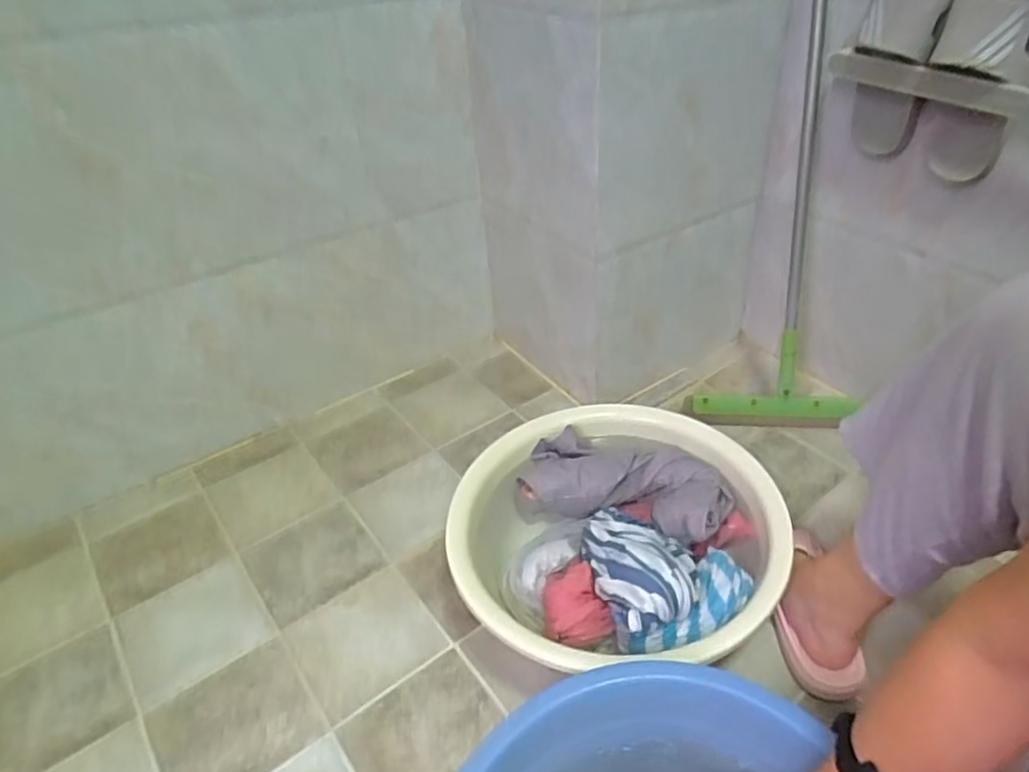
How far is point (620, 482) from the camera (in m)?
0.818
